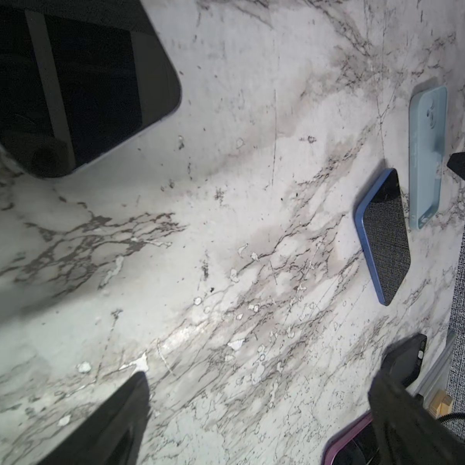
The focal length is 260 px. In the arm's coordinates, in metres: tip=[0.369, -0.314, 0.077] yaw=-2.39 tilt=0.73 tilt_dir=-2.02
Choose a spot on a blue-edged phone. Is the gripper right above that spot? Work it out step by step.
Blue-edged phone: pixel (380, 215)
Spot straight below the gripper: (175, 314)
Error right in the picture ≈ 0.206 m
Error up in the picture ≈ 0.035 m
Picture right, in the arm's axes = (cos(yaw), sin(yaw)) = (cos(-2.39), sin(-2.39)) = (-0.731, -0.683)
Picture up, in the arm's axes = (-sin(yaw), cos(yaw)) = (0.683, -0.731)
Move = error right × picture right + error up × picture up = 0.206 × (-0.731, -0.683) + 0.035 × (0.683, -0.731) = (-0.127, -0.166) m
New position = tip + move = (0.369, -0.314) + (-0.127, -0.166) = (0.242, -0.480) m
Length of the move = √((-0.127)² + (-0.166)²) = 0.209 m
Lined up (within 0.02 m)? 0.209 ≥ 0.02, so no
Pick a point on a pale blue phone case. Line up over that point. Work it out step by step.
Pale blue phone case: pixel (429, 102)
Spot straight below the gripper: (175, 314)
Error right in the picture ≈ 0.313 m
Error up in the picture ≈ 0.148 m
Picture right, in the arm's axes = (cos(yaw), sin(yaw)) = (cos(-2.39), sin(-2.39)) = (-0.731, -0.683)
Picture up, in the arm's axes = (-sin(yaw), cos(yaw)) = (0.683, -0.731)
Move = error right × picture right + error up × picture up = 0.313 × (-0.731, -0.683) + 0.148 × (0.683, -0.731) = (-0.128, -0.322) m
New position = tip + move = (0.369, -0.314) + (-0.128, -0.322) = (0.241, -0.636) m
Length of the move = √((-0.128)² + (-0.322)²) = 0.347 m
Lined up to begin with (within 0.02 m)? 0.347 ≥ 0.02, so no
